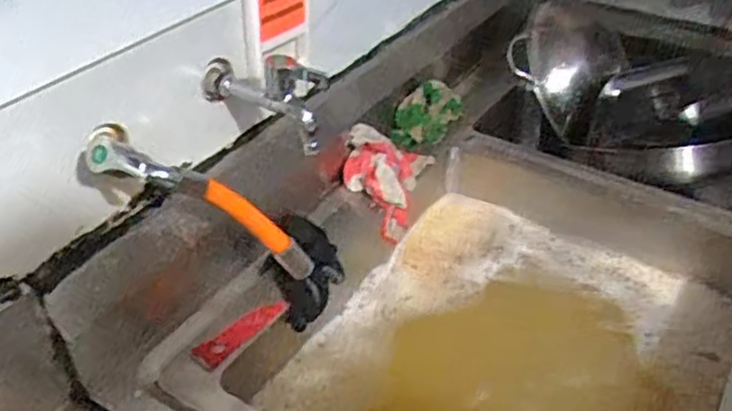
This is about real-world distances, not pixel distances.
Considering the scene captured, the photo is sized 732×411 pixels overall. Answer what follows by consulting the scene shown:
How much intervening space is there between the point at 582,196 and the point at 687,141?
32.8 cm

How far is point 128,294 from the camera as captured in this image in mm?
670

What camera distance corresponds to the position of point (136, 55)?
0.717 meters

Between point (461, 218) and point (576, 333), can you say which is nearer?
point (576, 333)

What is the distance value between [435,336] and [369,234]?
6.26 inches

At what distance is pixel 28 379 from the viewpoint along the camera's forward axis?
0.648 metres

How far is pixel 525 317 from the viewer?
0.893m

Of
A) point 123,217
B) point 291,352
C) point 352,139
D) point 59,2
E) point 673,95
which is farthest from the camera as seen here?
point 673,95

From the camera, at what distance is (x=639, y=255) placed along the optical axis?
3.366 ft

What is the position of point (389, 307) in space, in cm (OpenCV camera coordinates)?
(3.1, 13.2, 89.7)

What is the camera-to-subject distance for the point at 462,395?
2.607 ft

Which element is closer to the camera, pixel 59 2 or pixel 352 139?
pixel 59 2

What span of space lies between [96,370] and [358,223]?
386 millimetres

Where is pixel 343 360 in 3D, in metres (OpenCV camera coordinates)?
(-0.028, 0.186, 0.833)

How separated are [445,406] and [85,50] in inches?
22.13

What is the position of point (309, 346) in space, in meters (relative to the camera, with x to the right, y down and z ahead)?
(-0.068, 0.171, 0.844)

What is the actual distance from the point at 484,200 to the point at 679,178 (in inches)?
14.97

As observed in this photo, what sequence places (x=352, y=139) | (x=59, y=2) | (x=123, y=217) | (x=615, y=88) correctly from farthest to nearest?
(x=615, y=88) → (x=352, y=139) → (x=59, y=2) → (x=123, y=217)

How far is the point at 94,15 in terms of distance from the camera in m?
0.739

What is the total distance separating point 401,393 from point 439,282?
0.184m

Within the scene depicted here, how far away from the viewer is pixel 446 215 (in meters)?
1.060

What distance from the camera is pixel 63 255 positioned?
619 millimetres

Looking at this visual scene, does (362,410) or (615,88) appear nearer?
(362,410)
